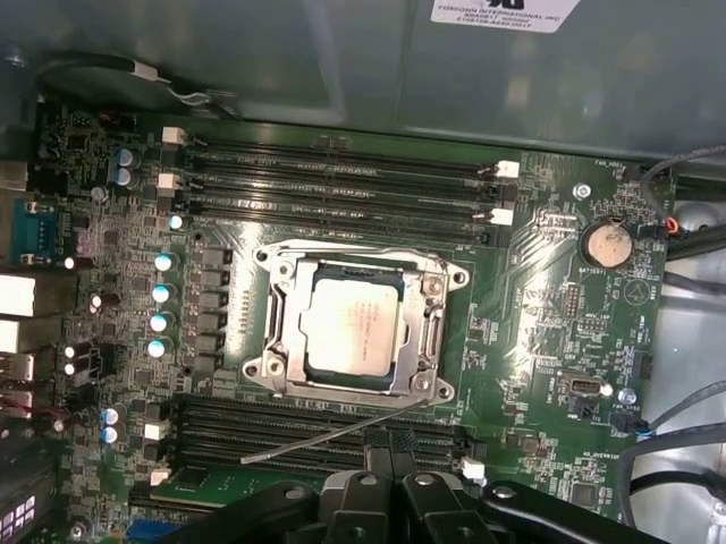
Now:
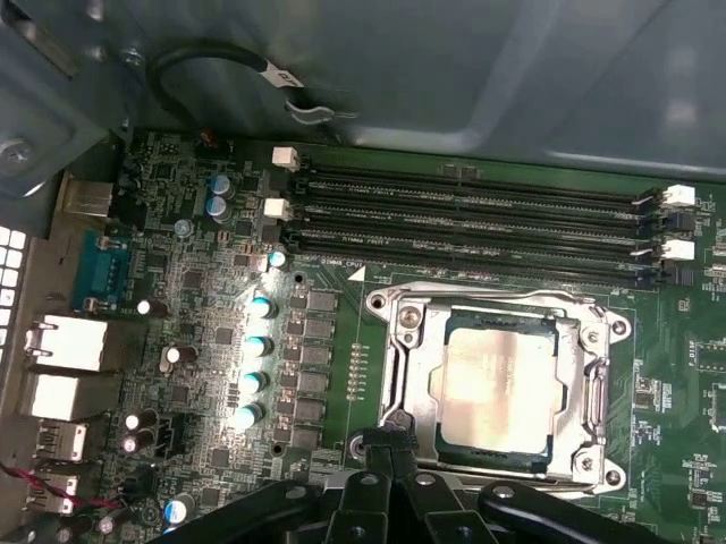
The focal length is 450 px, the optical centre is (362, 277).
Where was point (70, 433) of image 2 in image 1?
[22, 360]
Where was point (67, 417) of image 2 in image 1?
[14, 351]
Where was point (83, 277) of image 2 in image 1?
[17, 238]
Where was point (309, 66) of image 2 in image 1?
[171, 66]
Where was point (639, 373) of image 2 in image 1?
[473, 314]
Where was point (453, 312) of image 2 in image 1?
[320, 265]
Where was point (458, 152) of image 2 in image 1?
[332, 124]
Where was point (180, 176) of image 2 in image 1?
[93, 147]
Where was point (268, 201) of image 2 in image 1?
[160, 176]
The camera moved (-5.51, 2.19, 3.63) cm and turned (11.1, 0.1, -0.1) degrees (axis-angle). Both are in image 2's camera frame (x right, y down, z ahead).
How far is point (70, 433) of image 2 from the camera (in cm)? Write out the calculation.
In image 1: (22, 360)
Lens distortion: small
Without the rotation = (22, 360) rotated by (-11.1, -0.1, 0.1) degrees = (1, 454)
Disparity in x = 1 - 70 = -69 px
Pixels from centre = 1 - 362 = -361 px
Depth = (focal length * move right - pixels from centre * move ahead) / disparity = (450 * (-5.51) - (-361) * 3.63) / (-69) = (-2479.5 - (-1310.43)) / (-69) = -1169.07 / (-69) = 16.9 cm
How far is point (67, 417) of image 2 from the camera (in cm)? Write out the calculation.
In image 1: (14, 351)
Lens distortion: small
Without the rotation = (14, 351) rotated by (-11.1, -0.1, 0.1) degrees = (-6, 444)
Disparity in x = -6 - 67 = -73 px
Pixels from centre = -6 - 362 = -368 px
Depth = (focal length * move right - pixels from centre * move ahead) / disparity = (450 * (-5.51) - (-368) * 3.63) / (-73) = (-2479.5 - (-1335.84)) / (-73) = -1143.66 / (-73) = 15.7 cm
